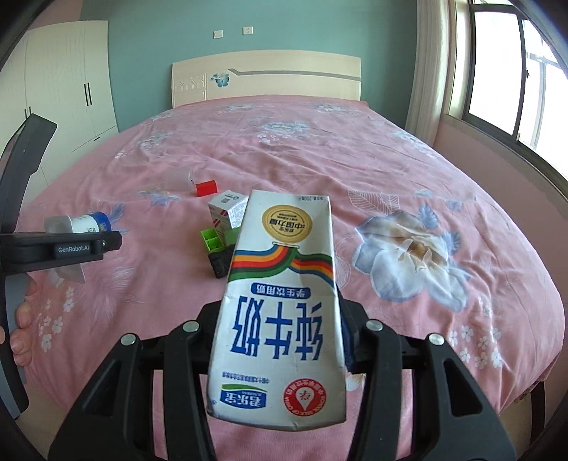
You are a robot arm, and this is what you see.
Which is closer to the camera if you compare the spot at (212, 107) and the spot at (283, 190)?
the spot at (283, 190)

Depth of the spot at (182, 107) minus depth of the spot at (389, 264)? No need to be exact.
52 inches

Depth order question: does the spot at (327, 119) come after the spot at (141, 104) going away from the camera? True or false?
false

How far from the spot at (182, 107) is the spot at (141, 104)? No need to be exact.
28 inches

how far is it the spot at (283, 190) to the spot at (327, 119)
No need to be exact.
30 inches

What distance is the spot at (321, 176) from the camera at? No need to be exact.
18 inches

